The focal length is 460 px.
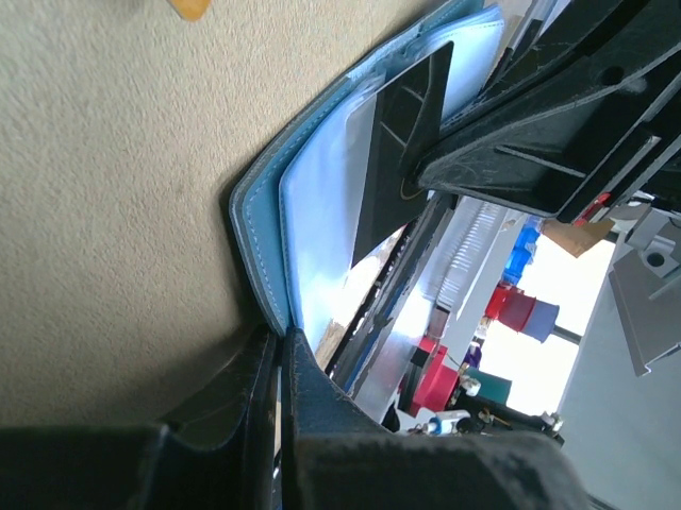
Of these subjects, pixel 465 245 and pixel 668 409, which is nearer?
pixel 465 245

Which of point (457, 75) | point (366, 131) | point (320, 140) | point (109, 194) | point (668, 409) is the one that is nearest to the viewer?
point (109, 194)

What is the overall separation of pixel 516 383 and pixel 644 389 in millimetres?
652

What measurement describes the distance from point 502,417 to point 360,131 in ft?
3.449

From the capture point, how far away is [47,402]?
0.076 metres

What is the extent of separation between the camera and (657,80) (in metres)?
0.185

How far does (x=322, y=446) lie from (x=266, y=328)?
4.09 inches

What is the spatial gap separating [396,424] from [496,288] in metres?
1.876

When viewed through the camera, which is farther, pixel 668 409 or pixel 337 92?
pixel 668 409

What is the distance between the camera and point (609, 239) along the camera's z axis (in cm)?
303.4

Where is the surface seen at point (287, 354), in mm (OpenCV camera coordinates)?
(-13, 25, 114)

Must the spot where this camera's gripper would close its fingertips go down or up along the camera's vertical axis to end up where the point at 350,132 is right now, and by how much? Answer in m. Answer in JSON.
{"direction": "up", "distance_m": 0.061}

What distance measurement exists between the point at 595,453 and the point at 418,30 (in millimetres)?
2942

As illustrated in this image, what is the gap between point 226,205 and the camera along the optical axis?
0.340ft

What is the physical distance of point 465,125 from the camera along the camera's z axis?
189 mm

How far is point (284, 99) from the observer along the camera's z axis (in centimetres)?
10.8

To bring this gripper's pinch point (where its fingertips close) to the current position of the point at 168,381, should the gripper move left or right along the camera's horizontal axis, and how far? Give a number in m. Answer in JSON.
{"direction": "left", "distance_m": 0.024}

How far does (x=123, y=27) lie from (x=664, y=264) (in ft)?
3.113

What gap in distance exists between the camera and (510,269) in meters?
2.906

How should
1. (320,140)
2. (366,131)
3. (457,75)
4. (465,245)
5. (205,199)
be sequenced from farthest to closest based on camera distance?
(465,245) → (457,75) → (366,131) → (320,140) → (205,199)

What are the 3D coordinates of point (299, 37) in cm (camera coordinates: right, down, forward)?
(-0.9, -4.9, 10.3)

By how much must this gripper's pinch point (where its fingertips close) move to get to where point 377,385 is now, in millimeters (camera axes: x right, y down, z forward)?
(58, 114, 345)

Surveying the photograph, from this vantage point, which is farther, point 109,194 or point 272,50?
point 272,50

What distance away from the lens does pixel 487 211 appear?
778mm

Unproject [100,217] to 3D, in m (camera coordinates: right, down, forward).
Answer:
(-0.039, -0.006, 0.071)

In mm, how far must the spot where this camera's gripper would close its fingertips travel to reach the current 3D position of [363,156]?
64

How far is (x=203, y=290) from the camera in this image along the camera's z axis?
0.359 feet
